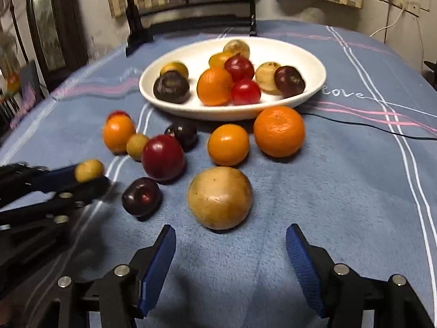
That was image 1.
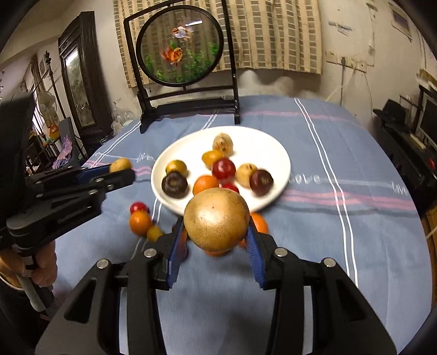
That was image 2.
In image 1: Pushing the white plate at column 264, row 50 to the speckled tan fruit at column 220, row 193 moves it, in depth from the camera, closer
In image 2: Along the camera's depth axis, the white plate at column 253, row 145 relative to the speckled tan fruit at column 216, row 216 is farther.
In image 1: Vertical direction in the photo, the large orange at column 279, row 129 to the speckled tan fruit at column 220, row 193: down.
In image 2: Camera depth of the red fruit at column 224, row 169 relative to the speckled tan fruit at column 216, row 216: farther.
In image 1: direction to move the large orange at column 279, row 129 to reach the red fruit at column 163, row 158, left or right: left
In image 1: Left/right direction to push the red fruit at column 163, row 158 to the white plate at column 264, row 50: right.
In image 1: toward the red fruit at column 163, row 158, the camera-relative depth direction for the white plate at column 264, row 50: closer
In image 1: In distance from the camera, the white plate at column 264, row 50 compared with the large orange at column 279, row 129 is farther.
